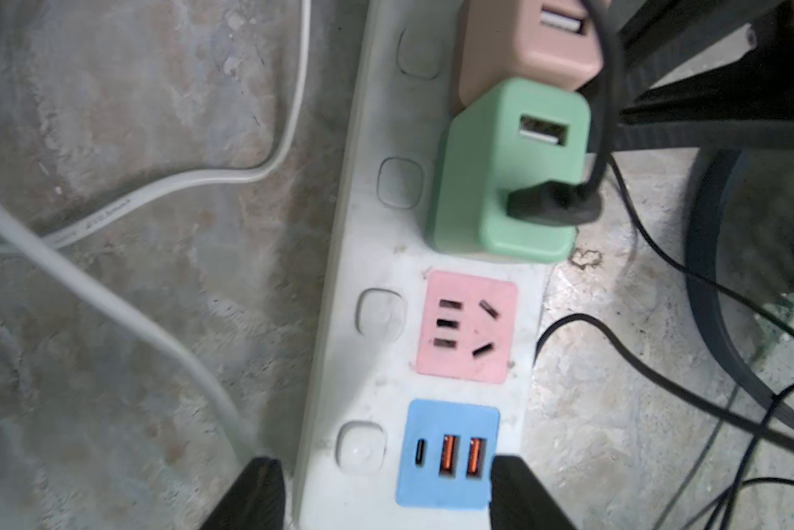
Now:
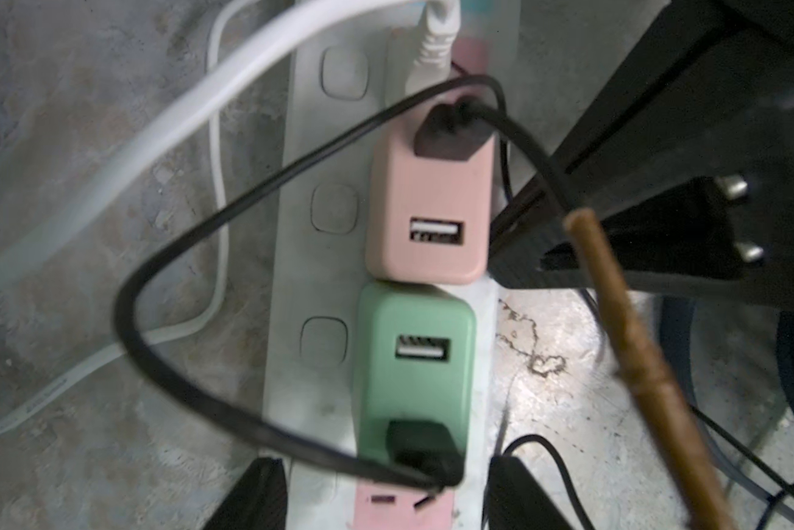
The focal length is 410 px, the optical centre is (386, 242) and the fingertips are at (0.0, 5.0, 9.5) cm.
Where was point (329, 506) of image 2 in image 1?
[394, 343]
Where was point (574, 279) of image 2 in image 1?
[649, 134]
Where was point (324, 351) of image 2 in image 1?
[400, 191]
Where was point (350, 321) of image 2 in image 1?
[427, 163]
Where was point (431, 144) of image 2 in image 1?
out of view
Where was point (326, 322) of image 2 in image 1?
[404, 163]
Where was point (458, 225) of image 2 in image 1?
[581, 22]
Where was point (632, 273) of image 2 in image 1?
[709, 122]
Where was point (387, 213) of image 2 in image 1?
out of view
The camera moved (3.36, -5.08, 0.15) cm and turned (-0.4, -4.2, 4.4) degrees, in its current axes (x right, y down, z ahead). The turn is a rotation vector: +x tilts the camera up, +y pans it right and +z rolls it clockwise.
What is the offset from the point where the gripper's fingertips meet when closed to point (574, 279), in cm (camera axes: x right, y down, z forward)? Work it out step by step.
Same point in image 1: (649, 134)
Lens distortion: small
Without the rotation = (649, 134) rotated by (0.4, 4.2, -4.4) degrees = (684, 103)
Parallax in y = 103 − 279 = -176 px
Pixels from centre = 103 − 242 = -139 px
Depth = (focal length × move down − pixels from centre × move ahead) ÷ parallax = (410 × (-5.08) − (-139) × 0.15) ÷ (-176) = (-2082.8 − (-20.85)) ÷ (-176) = -2061.95 ÷ (-176) = 11.7 cm
Right of the camera = (x − centre x) × depth ÷ focal length = (574 − 386) × 11.7 ÷ 410 = 5.4 cm
Down from the camera = (y − centre y) × depth ÷ focal length = (279 − 242) × 11.7 ÷ 410 = 1.1 cm
Offset = (right, down, depth) − fingertips = (5.4, 1.1, 11.7) − (0.0, 5.0, 9.5) = (5.4, -3.9, 2.2) cm
Would the fingertips close on that exact spot? no
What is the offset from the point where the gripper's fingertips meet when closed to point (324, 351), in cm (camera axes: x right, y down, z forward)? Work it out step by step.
Same point in image 1: (400, 191)
Lens distortion: small
Without the rotation = (400, 191) rotated by (0.4, 4.2, -4.4) degrees = (426, 186)
Parallax in y = 186 − 351 = -165 px
Pixels from centre = 186 − 242 = -56 px
Depth = (focal length × move down − pixels from centre × move ahead) ÷ parallax = (410 × (-5.08) − (-56) × 0.15) ÷ (-165) = (-2082.8 − (-8.4)) ÷ (-165) = -2074.4 ÷ (-165) = 12.6 cm
Right of the camera ≈ -1.9 cm
Down from the camera ≈ 3.1 cm
Offset = (right, down, depth) − fingertips = (-1.9, 3.1, 12.6) − (0.0, 5.0, 9.5) = (-1.9, -1.9, 3.1) cm
Would the fingertips close on that exact spot? no
